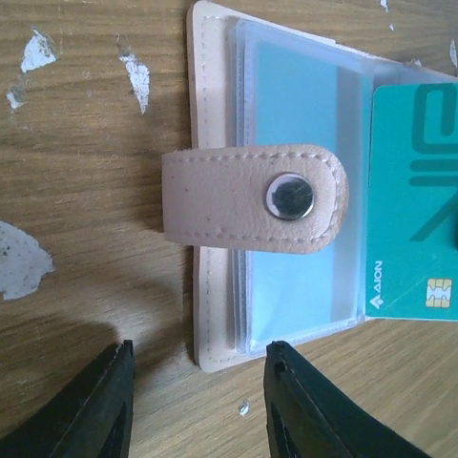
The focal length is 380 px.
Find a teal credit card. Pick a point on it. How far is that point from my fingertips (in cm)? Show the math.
Where the fingertips would meet: at (199, 367), depth ≈ 9.5 cm
Teal credit card: at (436, 191), depth ≈ 12.9 cm
Ahead = object depth − fingertip depth = 12.9 − 9.5 = 3.4 cm
Right of the fingertips ≈ 8.3 cm
Down from the fingertips ≈ -4.9 cm
Distance = √(ahead² + right² + down²) = √(3.4² + 8.3² + (-4.9)²) = 10.2 cm
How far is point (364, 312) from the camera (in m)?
0.139
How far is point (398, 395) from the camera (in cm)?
17.3
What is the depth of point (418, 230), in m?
0.132
